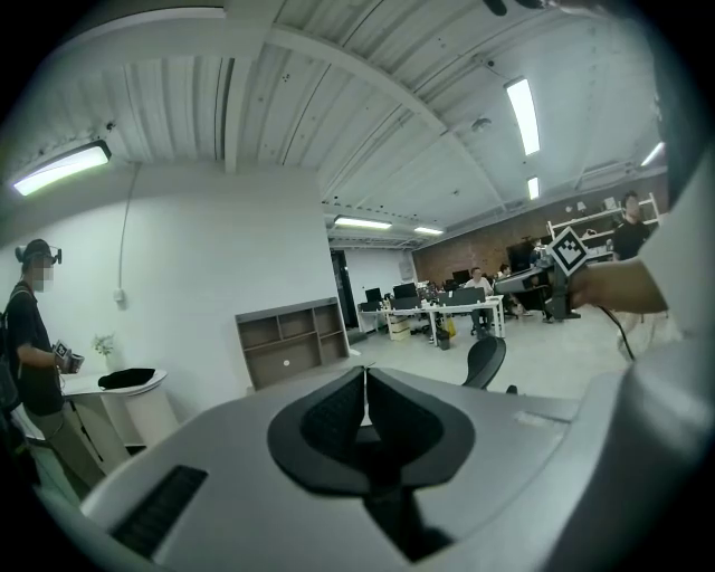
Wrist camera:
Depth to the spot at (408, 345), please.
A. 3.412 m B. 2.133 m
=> A.
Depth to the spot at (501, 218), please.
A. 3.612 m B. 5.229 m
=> A.
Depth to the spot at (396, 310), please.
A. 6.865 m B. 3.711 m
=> B.
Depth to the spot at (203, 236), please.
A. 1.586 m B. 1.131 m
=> B.
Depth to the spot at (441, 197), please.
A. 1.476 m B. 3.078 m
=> B.
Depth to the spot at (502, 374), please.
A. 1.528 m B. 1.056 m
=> A.
